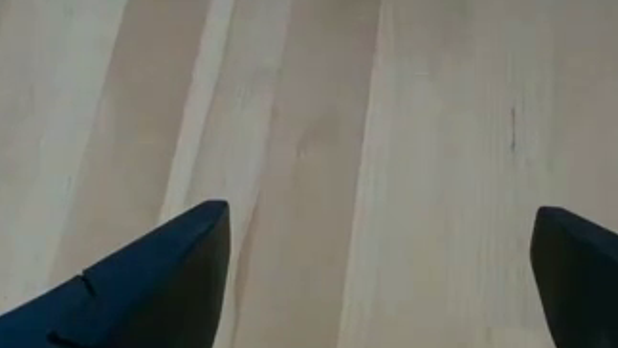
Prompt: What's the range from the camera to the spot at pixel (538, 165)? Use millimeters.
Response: 303 millimeters, roughly.

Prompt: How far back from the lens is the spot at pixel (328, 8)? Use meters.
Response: About 0.335 meters from the camera.

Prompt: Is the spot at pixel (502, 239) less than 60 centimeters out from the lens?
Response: yes

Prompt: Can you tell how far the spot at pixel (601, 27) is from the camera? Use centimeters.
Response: It's 32.0 centimeters away.

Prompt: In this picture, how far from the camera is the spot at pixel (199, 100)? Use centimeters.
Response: 32.7 centimeters from the camera.

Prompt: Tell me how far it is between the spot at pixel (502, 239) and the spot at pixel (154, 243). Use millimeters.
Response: Around 238 millimeters.

